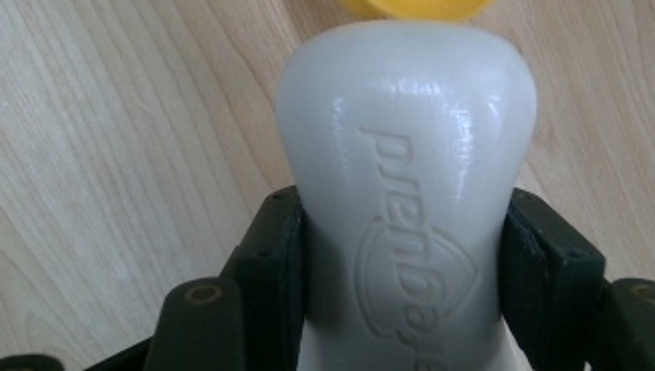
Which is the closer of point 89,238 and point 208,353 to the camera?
point 208,353

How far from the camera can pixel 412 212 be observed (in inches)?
2.98

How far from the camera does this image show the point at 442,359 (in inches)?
3.09

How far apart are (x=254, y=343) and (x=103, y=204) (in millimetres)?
135

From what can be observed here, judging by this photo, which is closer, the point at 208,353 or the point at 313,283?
the point at 208,353

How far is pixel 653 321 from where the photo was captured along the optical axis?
5.8 cm

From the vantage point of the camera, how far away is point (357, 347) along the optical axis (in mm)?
81

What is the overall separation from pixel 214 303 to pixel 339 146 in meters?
0.032

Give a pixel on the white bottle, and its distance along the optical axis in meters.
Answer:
(406,218), 0.076 meters

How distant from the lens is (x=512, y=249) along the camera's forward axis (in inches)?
3.13

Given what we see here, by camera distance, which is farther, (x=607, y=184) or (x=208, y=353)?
(x=607, y=184)

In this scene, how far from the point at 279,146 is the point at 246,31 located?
0.150 ft

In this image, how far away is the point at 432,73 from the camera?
73mm

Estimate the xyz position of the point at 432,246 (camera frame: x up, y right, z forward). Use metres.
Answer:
(-0.011, 0.019, 0.076)

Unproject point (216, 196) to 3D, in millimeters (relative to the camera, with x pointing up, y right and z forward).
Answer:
(-5, -44, 180)

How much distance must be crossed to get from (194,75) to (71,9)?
5.2 cm

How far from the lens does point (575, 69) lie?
167mm

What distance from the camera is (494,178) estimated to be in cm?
7.7
